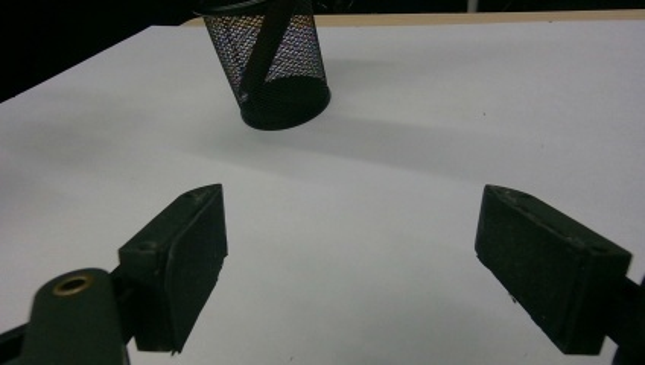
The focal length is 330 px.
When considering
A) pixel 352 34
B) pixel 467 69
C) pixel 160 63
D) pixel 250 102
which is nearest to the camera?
pixel 250 102

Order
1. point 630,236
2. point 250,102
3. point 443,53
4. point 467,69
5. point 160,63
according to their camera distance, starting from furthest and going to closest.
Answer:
point 160,63 → point 443,53 → point 467,69 → point 250,102 → point 630,236

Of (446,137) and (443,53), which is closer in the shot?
(446,137)

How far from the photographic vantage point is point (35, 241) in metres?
0.231

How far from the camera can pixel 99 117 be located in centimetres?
35.3

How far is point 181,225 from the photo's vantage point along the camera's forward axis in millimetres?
73

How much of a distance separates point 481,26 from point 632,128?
7.48 inches

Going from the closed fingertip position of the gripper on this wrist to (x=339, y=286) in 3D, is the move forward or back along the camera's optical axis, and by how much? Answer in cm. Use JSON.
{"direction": "forward", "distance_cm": 5.3}

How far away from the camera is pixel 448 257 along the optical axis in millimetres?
166

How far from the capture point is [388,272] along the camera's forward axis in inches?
6.54

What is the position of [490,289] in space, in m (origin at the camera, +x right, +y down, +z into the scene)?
(0.077, 0.049, 0.151)

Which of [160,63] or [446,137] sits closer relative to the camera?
[446,137]

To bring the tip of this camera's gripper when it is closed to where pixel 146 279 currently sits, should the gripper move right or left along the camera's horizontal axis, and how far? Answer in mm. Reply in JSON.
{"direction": "left", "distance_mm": 43}

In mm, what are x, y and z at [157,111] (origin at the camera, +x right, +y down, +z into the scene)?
(-169, -72, 339)

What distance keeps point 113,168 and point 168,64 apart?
207 mm

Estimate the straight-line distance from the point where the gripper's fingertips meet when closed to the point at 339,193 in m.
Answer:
0.098

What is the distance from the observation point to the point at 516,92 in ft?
0.830

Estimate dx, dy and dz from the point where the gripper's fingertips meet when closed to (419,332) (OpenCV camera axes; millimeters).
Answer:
(34, 59, 31)

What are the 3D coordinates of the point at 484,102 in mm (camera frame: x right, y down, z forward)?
(124, -60, 250)

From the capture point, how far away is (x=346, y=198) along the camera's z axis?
0.679 feet

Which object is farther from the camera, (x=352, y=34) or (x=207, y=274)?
(x=352, y=34)

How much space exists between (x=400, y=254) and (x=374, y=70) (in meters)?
0.206

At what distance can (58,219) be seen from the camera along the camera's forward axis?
243 mm

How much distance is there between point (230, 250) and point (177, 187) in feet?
0.269

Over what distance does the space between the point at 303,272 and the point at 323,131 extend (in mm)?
124

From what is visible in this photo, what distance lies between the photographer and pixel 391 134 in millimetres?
243

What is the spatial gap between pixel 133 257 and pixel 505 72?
303 mm
